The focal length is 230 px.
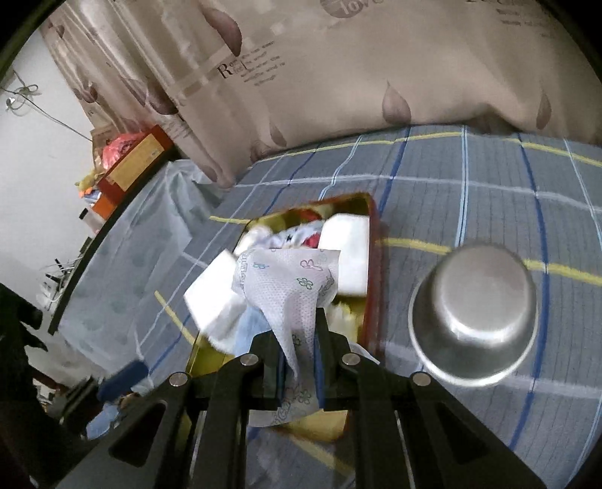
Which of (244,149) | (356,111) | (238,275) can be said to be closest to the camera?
(238,275)

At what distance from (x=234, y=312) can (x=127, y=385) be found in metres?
0.123

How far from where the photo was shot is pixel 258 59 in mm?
314

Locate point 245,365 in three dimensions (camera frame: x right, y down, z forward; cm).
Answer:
(-1.9, 3.8, 7.2)

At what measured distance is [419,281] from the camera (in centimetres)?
19.6

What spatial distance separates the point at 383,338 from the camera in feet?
0.597

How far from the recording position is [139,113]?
677 mm

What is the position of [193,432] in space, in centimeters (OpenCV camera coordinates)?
(-3.3, 5.5, 5.1)

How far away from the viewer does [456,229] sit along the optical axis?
0.672 ft

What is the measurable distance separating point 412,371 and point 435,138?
1.104ft

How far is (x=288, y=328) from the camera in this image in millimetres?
89

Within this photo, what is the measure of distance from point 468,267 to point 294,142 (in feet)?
1.553

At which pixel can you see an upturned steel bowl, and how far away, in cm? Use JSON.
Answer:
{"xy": [478, 312], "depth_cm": 11.7}

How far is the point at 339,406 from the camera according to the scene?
0.206ft

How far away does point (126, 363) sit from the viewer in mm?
684

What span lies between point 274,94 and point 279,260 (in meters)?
0.436

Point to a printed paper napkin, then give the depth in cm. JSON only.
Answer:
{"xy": [290, 286], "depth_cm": 10.1}

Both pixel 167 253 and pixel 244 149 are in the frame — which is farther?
pixel 167 253

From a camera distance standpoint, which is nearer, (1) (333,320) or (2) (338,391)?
(2) (338,391)
